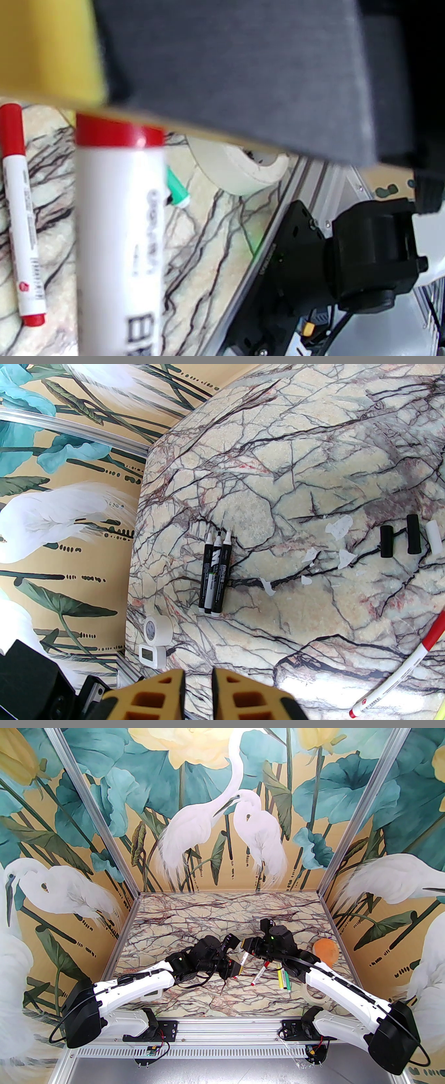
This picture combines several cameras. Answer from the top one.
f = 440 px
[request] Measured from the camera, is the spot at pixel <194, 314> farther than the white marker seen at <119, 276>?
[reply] yes
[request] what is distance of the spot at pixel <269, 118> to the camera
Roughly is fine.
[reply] roughly 43 mm
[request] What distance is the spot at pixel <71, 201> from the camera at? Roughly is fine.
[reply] roughly 284 mm
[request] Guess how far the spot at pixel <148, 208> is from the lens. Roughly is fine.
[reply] roughly 69 mm
